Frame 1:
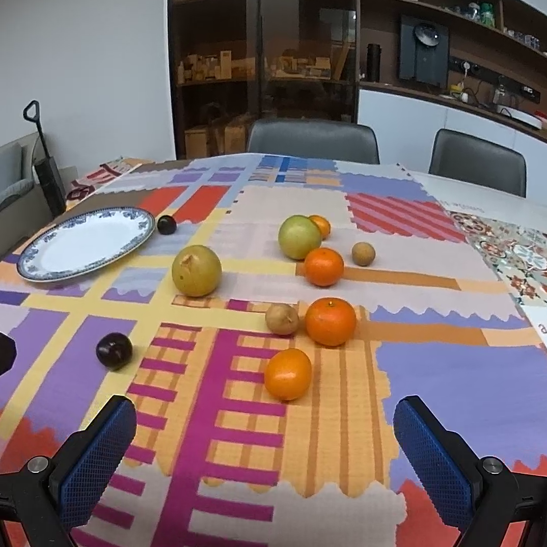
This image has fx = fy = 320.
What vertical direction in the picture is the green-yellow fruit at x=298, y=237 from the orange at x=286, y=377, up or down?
up
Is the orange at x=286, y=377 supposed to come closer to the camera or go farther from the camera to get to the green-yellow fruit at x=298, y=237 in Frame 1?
farther
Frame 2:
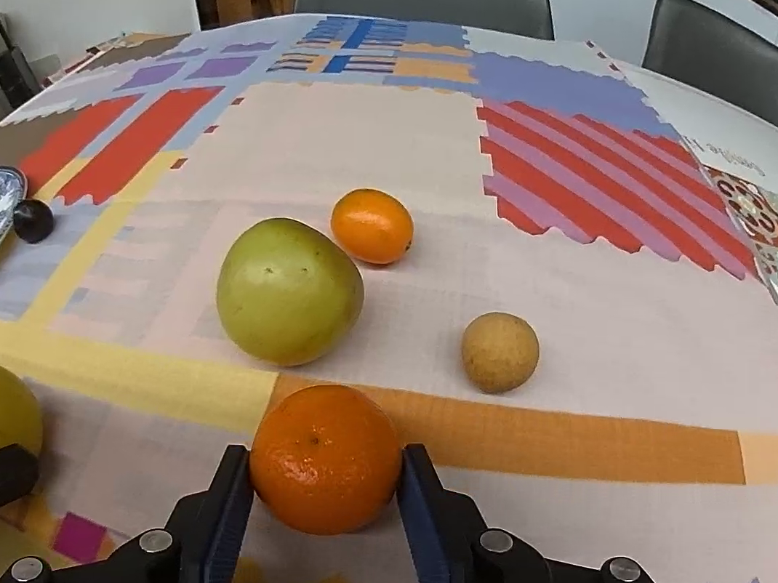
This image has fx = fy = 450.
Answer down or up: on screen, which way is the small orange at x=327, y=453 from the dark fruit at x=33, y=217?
down
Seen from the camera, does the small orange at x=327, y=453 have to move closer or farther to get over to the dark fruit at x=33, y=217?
farther
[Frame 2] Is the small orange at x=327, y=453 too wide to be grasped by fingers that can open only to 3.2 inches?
no
